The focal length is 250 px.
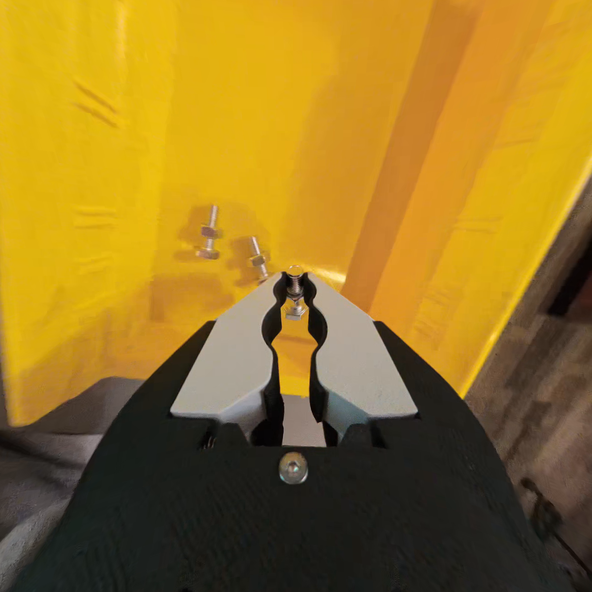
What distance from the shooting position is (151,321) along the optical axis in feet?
0.657

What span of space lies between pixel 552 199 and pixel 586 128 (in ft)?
0.097

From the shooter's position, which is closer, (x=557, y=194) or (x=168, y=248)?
(x=557, y=194)

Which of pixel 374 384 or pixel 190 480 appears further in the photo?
pixel 374 384

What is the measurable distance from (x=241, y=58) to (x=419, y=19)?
11.9 centimetres

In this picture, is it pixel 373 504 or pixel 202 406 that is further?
pixel 202 406

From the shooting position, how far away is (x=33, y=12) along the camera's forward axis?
7.5 cm

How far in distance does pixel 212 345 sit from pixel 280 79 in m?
0.175

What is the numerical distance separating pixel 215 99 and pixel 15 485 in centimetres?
41.4

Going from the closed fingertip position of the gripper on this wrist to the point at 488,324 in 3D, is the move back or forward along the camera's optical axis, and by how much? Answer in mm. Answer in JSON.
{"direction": "back", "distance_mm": 24}

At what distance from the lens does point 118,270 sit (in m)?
0.146

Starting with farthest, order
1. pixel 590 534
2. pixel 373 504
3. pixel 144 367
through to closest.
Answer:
1. pixel 590 534
2. pixel 144 367
3. pixel 373 504

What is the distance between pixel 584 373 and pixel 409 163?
1933mm

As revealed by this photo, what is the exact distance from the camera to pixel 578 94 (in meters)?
0.109

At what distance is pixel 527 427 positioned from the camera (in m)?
1.423

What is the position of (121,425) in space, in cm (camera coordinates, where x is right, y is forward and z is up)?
(-4.3, 6.2, -3.2)

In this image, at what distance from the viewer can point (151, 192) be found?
0.528 ft

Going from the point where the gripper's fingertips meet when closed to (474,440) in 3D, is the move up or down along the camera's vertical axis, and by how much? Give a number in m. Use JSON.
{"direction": "down", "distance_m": 0.048}

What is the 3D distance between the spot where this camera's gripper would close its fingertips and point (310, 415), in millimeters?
182

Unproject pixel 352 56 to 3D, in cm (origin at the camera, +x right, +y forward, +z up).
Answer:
(3.7, 16.3, 15.7)

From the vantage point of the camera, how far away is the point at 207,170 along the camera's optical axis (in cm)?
17.1

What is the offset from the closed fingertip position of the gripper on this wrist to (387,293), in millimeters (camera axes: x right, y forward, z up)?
(77, 55, -12)

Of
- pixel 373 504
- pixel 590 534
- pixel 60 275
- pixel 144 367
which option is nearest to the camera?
pixel 373 504

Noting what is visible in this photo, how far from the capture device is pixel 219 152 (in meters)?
0.168

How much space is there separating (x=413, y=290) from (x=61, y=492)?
17.29 inches

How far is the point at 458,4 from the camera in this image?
0.161 m

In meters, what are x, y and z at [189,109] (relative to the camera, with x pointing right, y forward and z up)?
(-0.068, 0.158, 0.119)
